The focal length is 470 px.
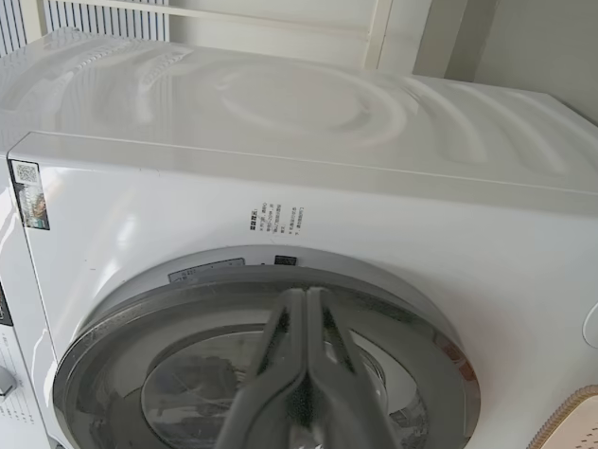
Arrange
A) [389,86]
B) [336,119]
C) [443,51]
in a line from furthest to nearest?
1. [443,51]
2. [389,86]
3. [336,119]

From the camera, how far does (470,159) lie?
47.1 cm

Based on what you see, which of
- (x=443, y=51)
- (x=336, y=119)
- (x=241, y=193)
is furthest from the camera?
(x=443, y=51)

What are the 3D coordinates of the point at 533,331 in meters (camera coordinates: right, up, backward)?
(0.244, -0.112, -0.493)

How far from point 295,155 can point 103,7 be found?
2.986 feet

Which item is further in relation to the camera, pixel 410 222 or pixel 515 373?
pixel 515 373

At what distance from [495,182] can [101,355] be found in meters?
0.40

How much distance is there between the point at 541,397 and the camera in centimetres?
55.7

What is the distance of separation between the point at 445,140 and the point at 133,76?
36.4 centimetres

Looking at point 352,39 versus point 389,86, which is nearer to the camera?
point 389,86

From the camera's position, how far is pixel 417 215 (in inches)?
16.00

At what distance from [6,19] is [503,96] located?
113.3 centimetres

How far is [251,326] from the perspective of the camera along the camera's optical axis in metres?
0.44

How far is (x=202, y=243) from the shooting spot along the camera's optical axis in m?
0.42

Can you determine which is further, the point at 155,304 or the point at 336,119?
the point at 336,119

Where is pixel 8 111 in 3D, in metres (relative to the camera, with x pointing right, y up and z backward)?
(-0.275, 0.107, -0.429)

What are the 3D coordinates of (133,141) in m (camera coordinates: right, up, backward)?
(-0.149, 0.074, -0.412)

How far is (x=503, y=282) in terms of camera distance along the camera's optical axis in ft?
1.49

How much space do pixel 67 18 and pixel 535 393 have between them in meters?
1.20

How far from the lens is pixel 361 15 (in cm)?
112.4

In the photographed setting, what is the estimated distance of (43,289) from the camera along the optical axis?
0.45m

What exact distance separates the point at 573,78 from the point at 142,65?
2.119ft

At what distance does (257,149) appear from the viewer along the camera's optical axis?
1.404 feet
